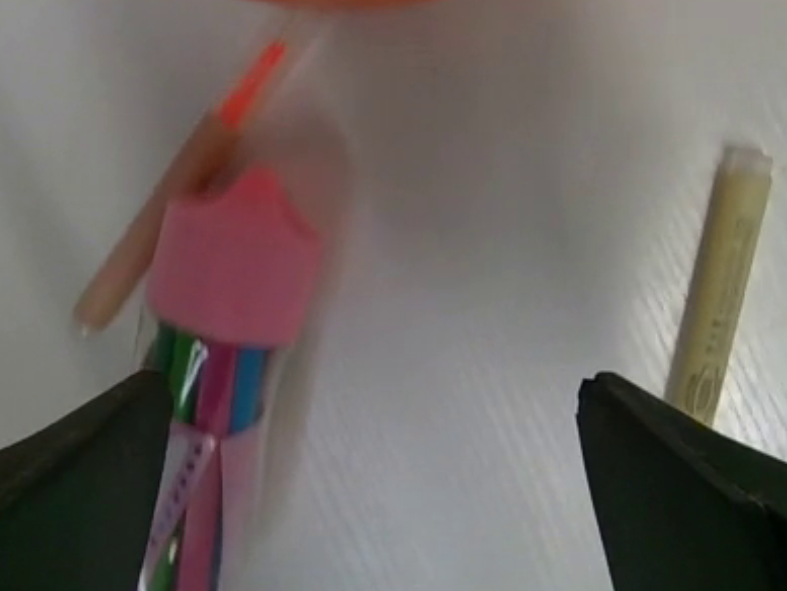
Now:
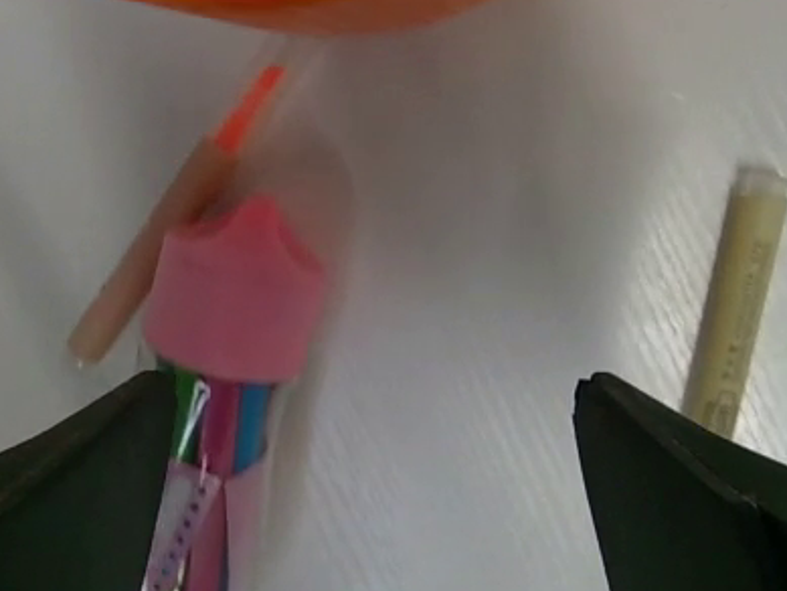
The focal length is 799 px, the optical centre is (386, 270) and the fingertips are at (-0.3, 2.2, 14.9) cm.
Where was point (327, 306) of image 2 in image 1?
[325, 277]
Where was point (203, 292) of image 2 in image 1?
[203, 256]
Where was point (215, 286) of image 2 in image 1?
[215, 250]
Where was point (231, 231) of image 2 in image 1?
[231, 198]
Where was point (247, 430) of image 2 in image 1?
[244, 392]
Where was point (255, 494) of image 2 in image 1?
[251, 457]
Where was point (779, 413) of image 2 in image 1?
[763, 389]
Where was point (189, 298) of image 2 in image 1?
[190, 262]
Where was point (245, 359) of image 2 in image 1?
[243, 322]
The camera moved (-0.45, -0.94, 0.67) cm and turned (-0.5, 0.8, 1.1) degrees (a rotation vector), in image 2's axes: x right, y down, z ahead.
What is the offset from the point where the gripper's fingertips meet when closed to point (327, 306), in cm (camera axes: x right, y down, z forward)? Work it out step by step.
Same point in image 1: (325, 277)
Lens distortion: small
Without the rotation = (325, 277) rotated by (0.5, -0.8, -1.1) degrees = (314, 271)
Shift in y = 271 - 306 = -35 px
Pixels from centre = 271 - 270 = 1 px
Depth = (focal length × move down - pixels from centre × move ahead) / shift = (799 × (-0.94) - 1 × 0.67) / (-35) = (-751.06 - 0.67) / (-35) = -751.73 / (-35) = 21.5 cm
Right of the camera = (x - centre x) × depth / focal length = (327 - 386) × 21.5 / 799 = -1.6 cm
Down from the camera = (y - centre y) × depth / focal length = (306 - 270) × 21.5 / 799 = 1.0 cm
Offset = (right, down, depth) - fingertips = (-1.6, 1.0, 21.5) - (-0.3, 2.2, 14.9) = (-1.3, -1.2, 6.6) cm
Would the fingertips close on that exact spot? no
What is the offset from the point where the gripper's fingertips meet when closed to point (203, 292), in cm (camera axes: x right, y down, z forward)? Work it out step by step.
Same point in image 1: (203, 256)
Lens distortion: small
Without the rotation = (203, 256) rotated by (0.5, -0.8, -1.1) degrees = (191, 253)
Shift in y = 253 - 292 = -39 px
Pixels from centre = 253 - 270 = -17 px
Depth = (focal length × move down - pixels from centre × move ahead) / shift = (799 × (-0.94) - (-17) × 0.67) / (-39) = (-751.06 - (-11.39)) / (-39) = -739.67 / (-39) = 19.0 cm
Right of the camera = (x - centre x) × depth / focal length = (203 - 386) × 19.0 / 799 = -4.4 cm
Down from the camera = (y - centre y) × depth / focal length = (292 - 270) × 19.0 / 799 = 0.5 cm
Offset = (right, down, depth) - fingertips = (-4.4, 0.5, 19.0) - (-0.3, 2.2, 14.9) = (-4.1, -1.7, 4.1) cm
Would the fingertips close on that exact spot? no
